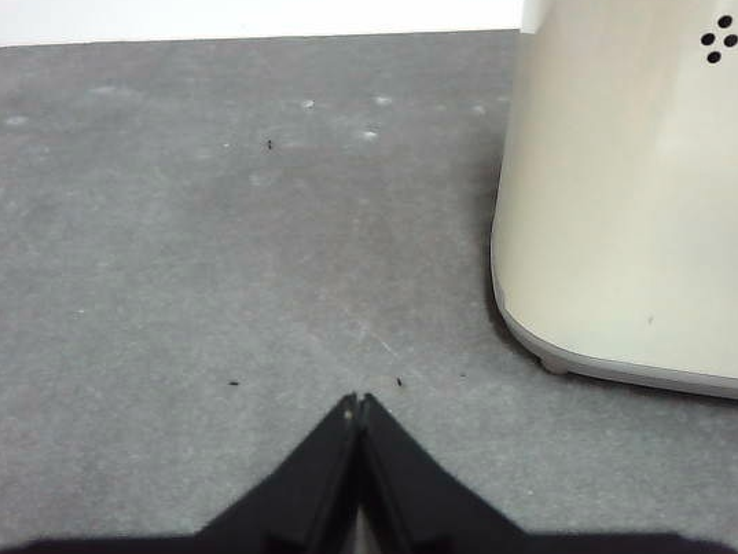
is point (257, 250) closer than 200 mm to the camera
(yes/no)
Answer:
No.
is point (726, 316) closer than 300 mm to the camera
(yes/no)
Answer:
Yes.
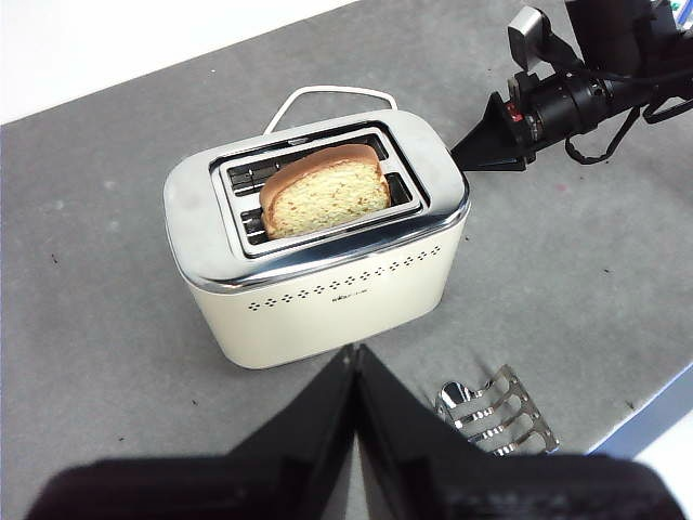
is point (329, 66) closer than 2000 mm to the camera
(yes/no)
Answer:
Yes.
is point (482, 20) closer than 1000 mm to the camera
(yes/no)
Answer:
Yes.
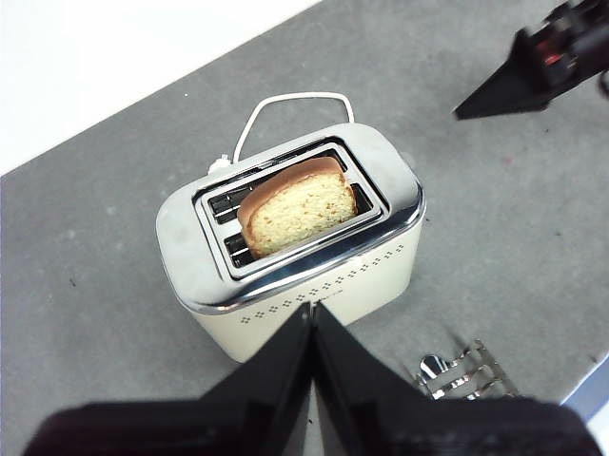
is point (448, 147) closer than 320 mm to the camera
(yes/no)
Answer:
No.
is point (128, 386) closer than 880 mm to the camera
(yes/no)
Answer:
Yes.
